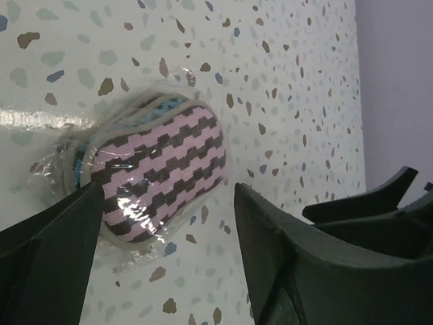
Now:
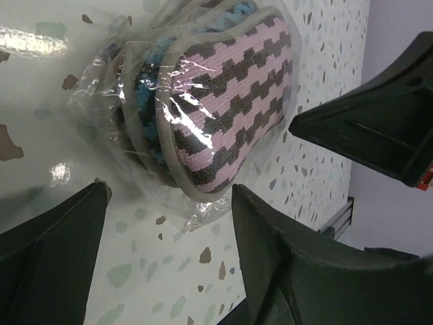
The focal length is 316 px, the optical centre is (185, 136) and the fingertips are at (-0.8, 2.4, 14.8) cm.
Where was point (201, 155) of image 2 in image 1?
[115, 213]
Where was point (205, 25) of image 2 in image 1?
[135, 120]
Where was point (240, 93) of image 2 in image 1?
[155, 167]
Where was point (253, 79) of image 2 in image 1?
[169, 156]
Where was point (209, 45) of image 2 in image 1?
[123, 137]
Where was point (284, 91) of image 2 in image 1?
[212, 161]
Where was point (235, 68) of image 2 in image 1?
[148, 150]
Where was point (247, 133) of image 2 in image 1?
[167, 196]
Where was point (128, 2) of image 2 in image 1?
[81, 110]
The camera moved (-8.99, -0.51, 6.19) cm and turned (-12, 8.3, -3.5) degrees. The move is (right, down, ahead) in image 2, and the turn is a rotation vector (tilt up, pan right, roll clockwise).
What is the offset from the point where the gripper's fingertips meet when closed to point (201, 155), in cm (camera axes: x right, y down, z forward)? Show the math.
Same point in image 1: (115, 213)
Lens distortion: small
With the camera's turn undone = (115, 213) rotated by (12, -8.3, 3.5) degrees = (65, 141)
Disparity in x = 65 - 201 = -136 px
Pixels from centre = 65 - 185 = -120 px
Depth = (focal length * move right - pixels from centre * move ahead) / disparity = (316 * (-8.99) - (-120) * 6.19) / (-136) = (-2840.84 - (-742.8)) / (-136) = -2098.04 / (-136) = 15.4 cm
Right of the camera = (x - centre x) * depth / focal length = (201 - 185) * 15.4 / 316 = 0.8 cm
Down from the camera = (y - centre y) * depth / focal length = (155 - 136) * 15.4 / 316 = 0.9 cm
From the fingertips = (right, down, depth) - fingertips = (0.8, 0.9, 15.4) - (-0.8, 2.4, 14.8) = (1.6, -1.5, 0.6) cm
Between the fingers? no
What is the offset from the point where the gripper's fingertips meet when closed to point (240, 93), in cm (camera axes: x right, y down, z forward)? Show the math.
Same point in image 1: (155, 167)
Lens distortion: small
With the camera's turn undone = (155, 167) rotated by (12, -8.3, 3.5) degrees = (108, 97)
Disparity in x = 108 - 240 = -132 px
Pixels from centre = 108 - 185 = -77 px
Depth = (focal length * move right - pixels from centre * move ahead) / disparity = (316 * (-8.99) - (-77) * 6.19) / (-132) = (-2840.84 - (-476.63)) / (-132) = -2364.21 / (-132) = 17.9 cm
Right of the camera = (x - centre x) * depth / focal length = (240 - 185) * 17.9 / 316 = 3.1 cm
Down from the camera = (y - centre y) * depth / focal length = (93 - 136) * 17.9 / 316 = -2.4 cm
From the fingertips = (right, down, depth) - fingertips = (3.1, -2.4, 17.9) - (-0.8, 2.4, 14.8) = (3.9, -4.8, 3.1) cm
Between the fingers? no
